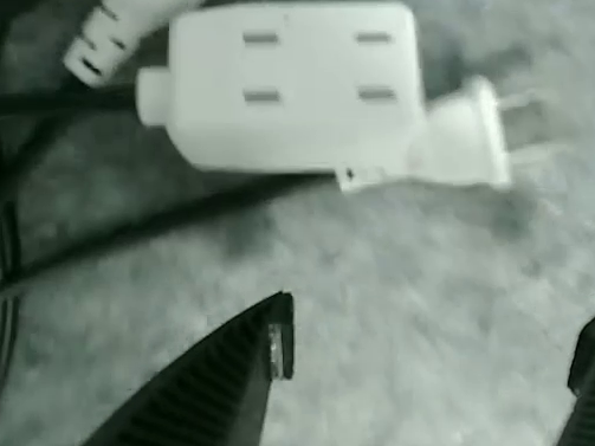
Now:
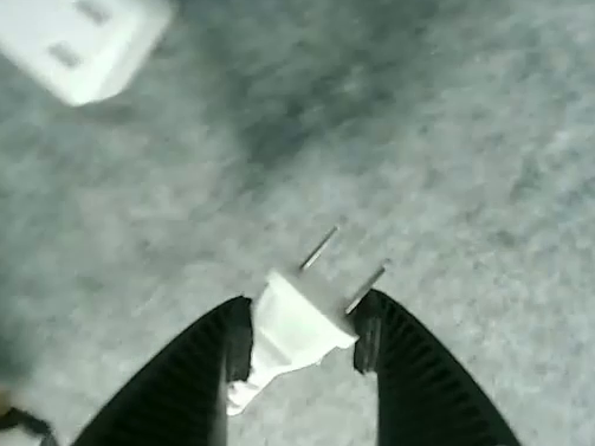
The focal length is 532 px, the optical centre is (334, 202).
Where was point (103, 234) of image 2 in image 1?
out of view
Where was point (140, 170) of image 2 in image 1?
out of view
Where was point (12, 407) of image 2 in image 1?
out of view
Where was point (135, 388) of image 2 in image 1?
on the gripper
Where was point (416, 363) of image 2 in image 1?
on the gripper
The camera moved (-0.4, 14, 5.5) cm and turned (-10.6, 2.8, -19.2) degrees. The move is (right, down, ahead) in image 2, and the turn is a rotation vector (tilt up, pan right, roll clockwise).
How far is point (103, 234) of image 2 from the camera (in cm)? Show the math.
Match in image 1: out of view, so can't triangulate
Estimated depth ≈ 16.1 cm
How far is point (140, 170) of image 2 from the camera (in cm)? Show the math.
Match in image 1: out of view, so can't triangulate
Estimated depth ≈ 15.1 cm
